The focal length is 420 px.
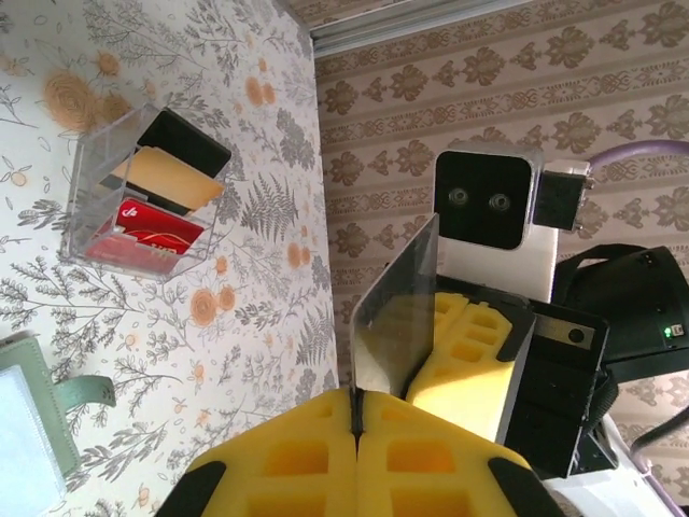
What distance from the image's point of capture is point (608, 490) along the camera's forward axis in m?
0.303

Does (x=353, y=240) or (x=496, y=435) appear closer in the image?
(x=496, y=435)

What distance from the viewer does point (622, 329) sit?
22.4cm

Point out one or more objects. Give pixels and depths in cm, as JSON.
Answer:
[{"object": "card", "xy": [397, 312], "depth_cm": 10.6}]

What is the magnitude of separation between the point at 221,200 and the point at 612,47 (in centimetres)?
64.7

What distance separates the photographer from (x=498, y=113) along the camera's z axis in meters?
0.719

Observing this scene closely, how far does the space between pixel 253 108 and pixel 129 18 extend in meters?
0.199

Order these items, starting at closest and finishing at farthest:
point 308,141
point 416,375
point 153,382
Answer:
point 416,375
point 153,382
point 308,141

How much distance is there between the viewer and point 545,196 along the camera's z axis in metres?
0.170

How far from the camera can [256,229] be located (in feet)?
1.808

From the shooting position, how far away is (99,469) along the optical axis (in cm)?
32.0

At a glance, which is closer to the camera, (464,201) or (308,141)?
(464,201)

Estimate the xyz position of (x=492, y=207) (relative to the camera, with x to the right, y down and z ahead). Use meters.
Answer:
(0.061, -0.022, 0.176)

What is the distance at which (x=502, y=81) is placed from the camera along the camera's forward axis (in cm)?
71.7

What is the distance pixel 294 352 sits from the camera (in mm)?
622

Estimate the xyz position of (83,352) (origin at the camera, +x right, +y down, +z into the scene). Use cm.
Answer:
(-20.1, 7.1, 31.6)

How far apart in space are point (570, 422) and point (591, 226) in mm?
564

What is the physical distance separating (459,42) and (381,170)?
26.2 cm
